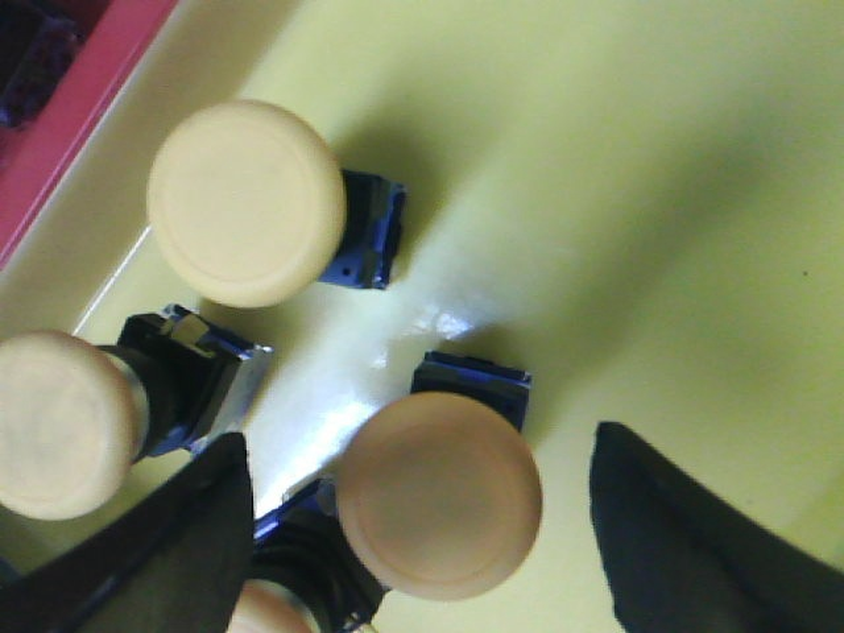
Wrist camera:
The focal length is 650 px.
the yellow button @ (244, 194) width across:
3.8 centimetres
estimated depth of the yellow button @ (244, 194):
12.5 centimetres
